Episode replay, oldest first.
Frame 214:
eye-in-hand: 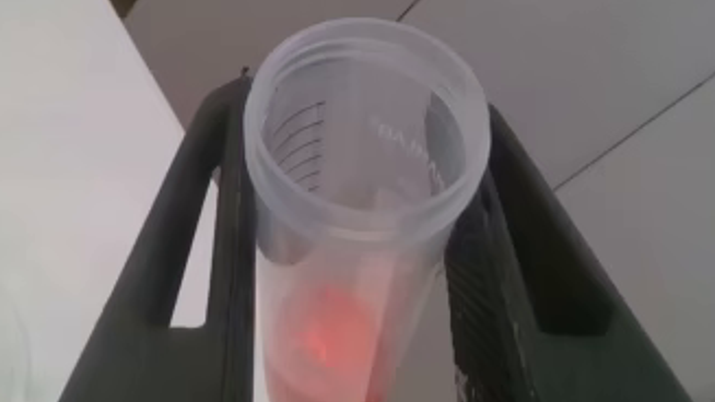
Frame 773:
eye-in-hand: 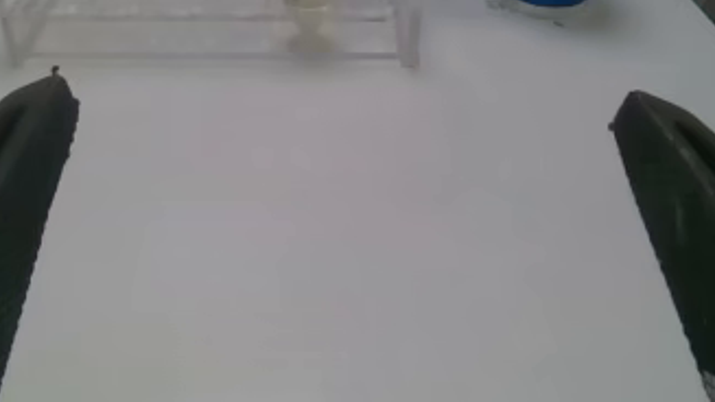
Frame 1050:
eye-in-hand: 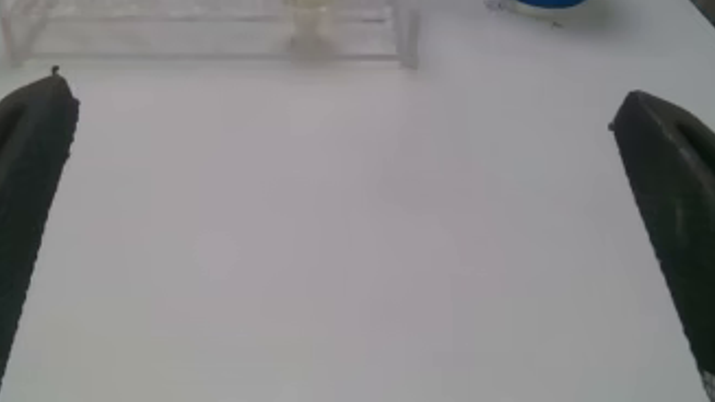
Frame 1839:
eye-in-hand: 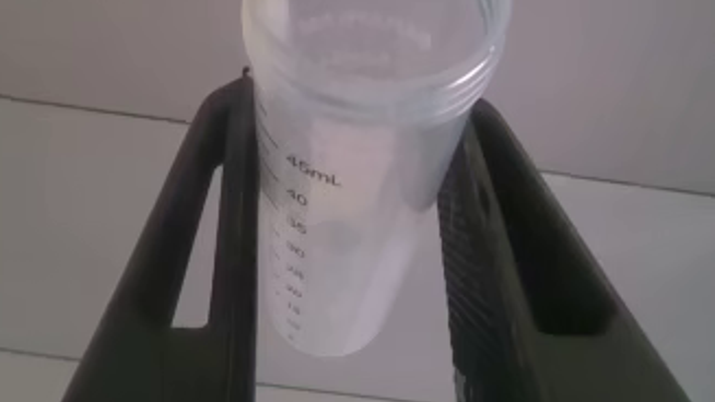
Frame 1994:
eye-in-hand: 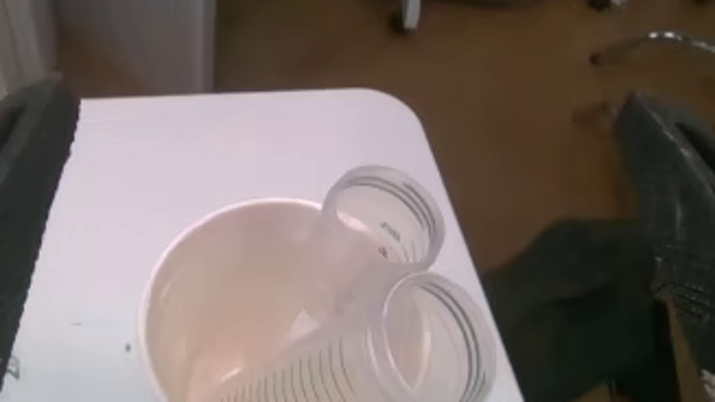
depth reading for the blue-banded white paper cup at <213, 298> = 19.9 centimeters.
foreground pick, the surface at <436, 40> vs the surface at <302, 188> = The surface at <302, 188>.
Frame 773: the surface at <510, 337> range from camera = 28.5 centimeters.
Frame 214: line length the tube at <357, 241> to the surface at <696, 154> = 96.8 centimeters.
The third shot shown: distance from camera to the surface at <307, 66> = 40.8 centimeters.
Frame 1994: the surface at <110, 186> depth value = 30.4 centimeters.
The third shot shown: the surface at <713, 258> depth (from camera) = 10.0 centimeters.
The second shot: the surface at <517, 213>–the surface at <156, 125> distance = 18.4 centimeters.
